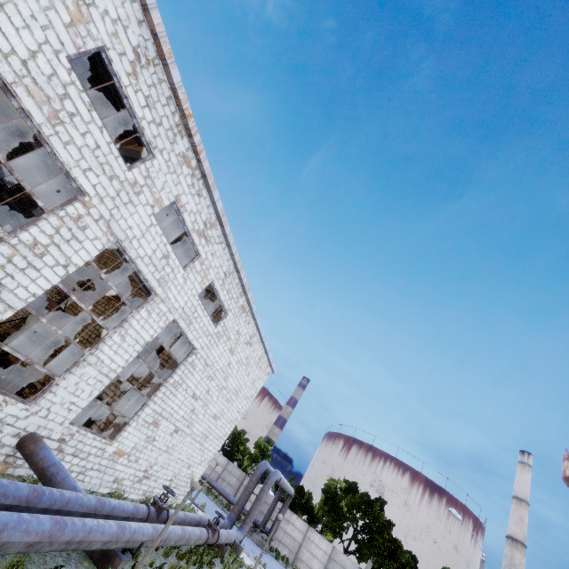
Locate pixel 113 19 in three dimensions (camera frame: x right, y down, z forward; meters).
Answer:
(-4.39, -6.81, 7.30)

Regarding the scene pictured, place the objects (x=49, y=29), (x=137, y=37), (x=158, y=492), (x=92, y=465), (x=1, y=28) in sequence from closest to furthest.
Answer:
(x=1, y=28), (x=49, y=29), (x=137, y=37), (x=92, y=465), (x=158, y=492)

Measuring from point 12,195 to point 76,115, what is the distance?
1949cm

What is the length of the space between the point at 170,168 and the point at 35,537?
10.1 m

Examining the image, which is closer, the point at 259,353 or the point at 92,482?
the point at 92,482

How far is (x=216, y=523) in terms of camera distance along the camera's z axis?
13758 millimetres

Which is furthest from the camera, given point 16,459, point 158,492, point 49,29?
point 158,492

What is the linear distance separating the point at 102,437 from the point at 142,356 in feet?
16.7

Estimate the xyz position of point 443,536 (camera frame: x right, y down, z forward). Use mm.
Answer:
(42010, 66722, 75312)

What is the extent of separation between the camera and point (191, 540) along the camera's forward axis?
11.5m

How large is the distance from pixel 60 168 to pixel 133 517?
11062mm

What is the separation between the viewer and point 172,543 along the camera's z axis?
1019cm

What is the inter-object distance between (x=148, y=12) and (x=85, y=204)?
546cm

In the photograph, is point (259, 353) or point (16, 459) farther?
point (259, 353)

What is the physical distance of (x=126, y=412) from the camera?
44.3ft

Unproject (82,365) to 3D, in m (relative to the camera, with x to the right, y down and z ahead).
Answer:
(-6.96, 2.80, 9.80)

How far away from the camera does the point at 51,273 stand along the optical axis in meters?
8.06

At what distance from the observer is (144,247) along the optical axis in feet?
33.6

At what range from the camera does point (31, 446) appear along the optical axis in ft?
28.5

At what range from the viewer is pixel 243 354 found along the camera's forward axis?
1917 cm

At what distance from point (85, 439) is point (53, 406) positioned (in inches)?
95.3

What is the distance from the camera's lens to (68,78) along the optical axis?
696cm

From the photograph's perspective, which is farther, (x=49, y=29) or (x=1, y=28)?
(x=49, y=29)
